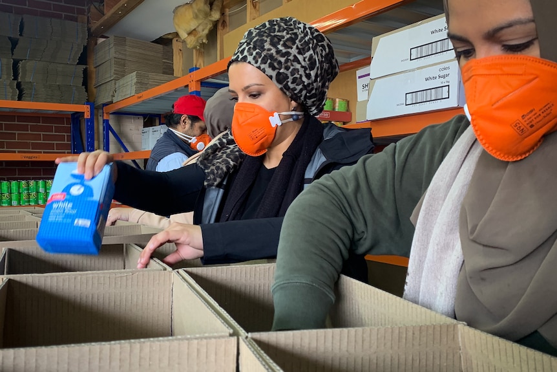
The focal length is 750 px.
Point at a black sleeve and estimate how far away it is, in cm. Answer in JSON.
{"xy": [159, 188], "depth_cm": 186.2}
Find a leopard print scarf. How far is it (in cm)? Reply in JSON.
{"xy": [291, 59], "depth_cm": 177.4}
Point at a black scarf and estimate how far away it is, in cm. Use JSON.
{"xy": [280, 178], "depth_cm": 176.9}
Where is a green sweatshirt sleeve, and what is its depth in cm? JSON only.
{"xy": [353, 222], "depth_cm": 135.9}
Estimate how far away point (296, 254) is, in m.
1.26
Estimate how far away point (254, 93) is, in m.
1.85
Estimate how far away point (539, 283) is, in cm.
109.8
